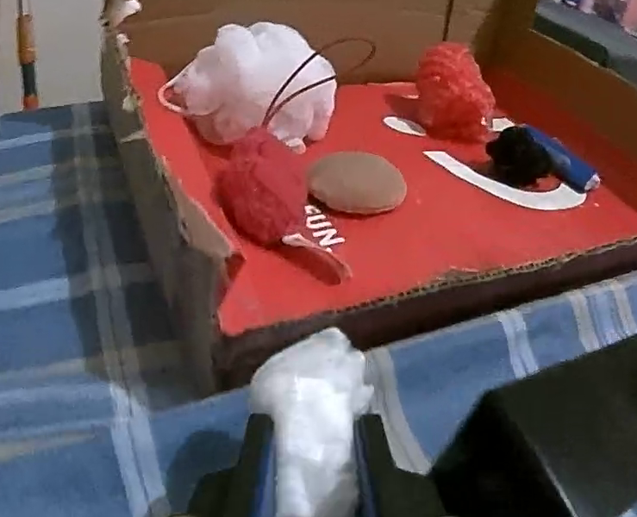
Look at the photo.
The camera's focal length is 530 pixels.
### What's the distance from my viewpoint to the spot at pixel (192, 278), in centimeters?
15.0 centimeters

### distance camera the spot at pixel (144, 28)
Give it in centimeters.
31.9 centimeters

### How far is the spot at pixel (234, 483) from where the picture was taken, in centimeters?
8.9 centimeters

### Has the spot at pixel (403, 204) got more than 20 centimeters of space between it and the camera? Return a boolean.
True

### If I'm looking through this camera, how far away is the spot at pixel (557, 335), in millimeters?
216 millimeters

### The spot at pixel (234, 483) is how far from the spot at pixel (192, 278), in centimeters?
7.3 centimeters

